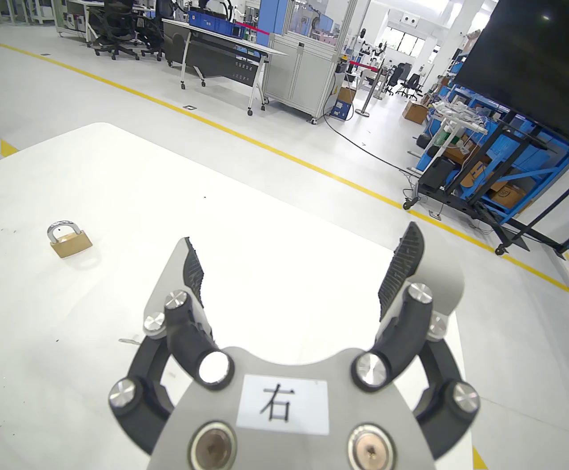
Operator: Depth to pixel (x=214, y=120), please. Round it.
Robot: Close to 2.4 m.
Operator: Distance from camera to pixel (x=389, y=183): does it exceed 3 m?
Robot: No.
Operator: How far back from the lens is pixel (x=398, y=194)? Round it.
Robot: It's 2.2 m away.
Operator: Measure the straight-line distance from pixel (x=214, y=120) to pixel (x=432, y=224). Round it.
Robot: About 2.5 m.
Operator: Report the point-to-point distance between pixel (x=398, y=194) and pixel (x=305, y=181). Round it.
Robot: They're about 1.0 m apart.
